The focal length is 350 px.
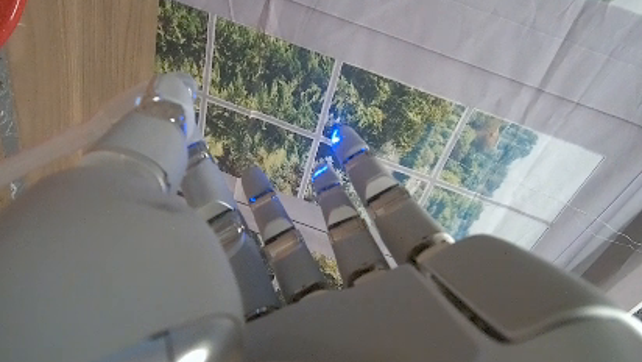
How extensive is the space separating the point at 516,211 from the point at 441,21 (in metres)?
0.29

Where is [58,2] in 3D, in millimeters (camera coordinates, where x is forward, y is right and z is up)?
(358, -269, 166)

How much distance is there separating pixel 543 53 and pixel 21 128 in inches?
24.14

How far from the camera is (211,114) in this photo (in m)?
0.59

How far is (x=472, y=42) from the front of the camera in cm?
48.1

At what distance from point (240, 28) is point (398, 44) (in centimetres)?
22.8

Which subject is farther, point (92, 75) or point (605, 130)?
point (605, 130)

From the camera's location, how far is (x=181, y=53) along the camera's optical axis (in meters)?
0.56

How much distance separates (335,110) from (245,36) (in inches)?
6.56

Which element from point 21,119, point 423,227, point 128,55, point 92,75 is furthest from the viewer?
point 128,55

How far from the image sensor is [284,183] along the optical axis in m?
0.62

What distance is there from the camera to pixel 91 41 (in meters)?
0.42

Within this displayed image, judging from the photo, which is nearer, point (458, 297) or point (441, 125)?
point (458, 297)

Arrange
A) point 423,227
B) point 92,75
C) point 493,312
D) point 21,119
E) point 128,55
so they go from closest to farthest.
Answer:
point 493,312, point 423,227, point 21,119, point 92,75, point 128,55

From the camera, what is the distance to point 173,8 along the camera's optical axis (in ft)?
1.74

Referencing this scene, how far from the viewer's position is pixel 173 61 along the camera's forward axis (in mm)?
564

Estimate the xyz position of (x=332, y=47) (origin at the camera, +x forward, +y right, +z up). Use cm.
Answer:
(51.4, 1.5, 17.2)

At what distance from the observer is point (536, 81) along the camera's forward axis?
486 mm

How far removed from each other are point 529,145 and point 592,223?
0.530ft

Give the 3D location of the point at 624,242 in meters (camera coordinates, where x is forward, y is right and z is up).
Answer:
(0.545, 0.457, -0.088)

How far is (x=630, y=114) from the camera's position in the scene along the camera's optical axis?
48.2cm

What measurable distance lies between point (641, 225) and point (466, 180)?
0.820 ft

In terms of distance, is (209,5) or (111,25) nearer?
(111,25)
